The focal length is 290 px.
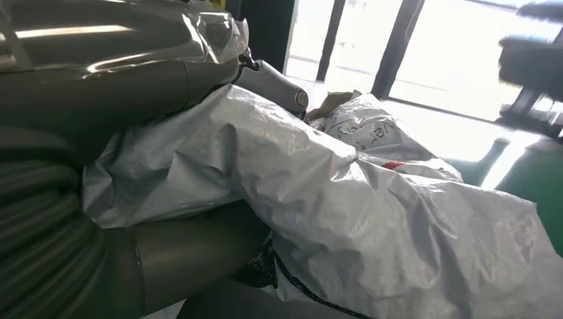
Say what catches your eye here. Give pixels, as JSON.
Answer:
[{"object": "package", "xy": [371, 220]}]

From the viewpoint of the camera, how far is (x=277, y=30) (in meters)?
0.265

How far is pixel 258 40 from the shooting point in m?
0.273

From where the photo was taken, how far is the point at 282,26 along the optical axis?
0.261m
